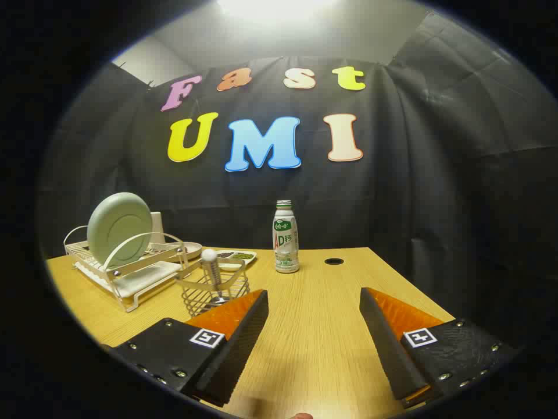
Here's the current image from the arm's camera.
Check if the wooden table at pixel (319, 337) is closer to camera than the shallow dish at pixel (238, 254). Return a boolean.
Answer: True
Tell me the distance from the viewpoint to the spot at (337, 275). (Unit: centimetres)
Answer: 40.1 cm.
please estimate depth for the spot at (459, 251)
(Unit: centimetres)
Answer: 43.0 cm.
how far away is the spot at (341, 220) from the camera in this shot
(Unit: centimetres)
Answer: 79.5 cm.
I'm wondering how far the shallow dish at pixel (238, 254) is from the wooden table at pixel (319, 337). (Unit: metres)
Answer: 0.444 m.
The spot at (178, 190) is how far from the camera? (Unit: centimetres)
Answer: 87.6 cm.
